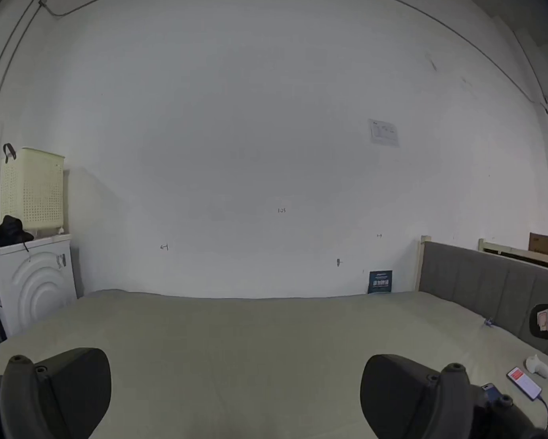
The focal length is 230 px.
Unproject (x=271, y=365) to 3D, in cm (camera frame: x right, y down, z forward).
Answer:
(0.4, 41.3, 55.1)

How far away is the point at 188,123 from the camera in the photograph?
1123mm

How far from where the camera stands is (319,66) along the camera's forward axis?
48.09 inches

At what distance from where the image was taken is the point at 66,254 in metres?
0.878

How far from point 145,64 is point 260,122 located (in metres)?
0.864

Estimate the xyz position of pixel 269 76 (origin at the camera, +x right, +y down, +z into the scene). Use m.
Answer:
(0.001, -0.847, 1.179)

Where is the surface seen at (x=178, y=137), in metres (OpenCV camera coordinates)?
(-0.507, -0.464, 1.117)

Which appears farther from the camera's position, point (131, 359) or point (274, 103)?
point (274, 103)

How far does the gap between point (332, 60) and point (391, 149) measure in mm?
682

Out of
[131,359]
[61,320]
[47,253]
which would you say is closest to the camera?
[131,359]

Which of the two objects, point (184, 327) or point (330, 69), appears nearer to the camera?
point (184, 327)

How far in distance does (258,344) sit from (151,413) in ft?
1.366

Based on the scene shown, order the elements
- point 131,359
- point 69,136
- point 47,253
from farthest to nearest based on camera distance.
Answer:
point 69,136
point 47,253
point 131,359

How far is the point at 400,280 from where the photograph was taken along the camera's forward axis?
1311mm

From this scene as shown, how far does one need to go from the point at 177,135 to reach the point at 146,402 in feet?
3.970

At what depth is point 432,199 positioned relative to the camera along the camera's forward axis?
134.2 centimetres

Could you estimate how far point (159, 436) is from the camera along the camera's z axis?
24.9cm

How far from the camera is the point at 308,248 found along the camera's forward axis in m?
1.222

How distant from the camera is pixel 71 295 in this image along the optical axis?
0.877 meters

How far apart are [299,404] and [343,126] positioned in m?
1.336

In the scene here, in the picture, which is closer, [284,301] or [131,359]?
[131,359]

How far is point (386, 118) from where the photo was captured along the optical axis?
4.227 ft

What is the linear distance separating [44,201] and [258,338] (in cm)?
131.7
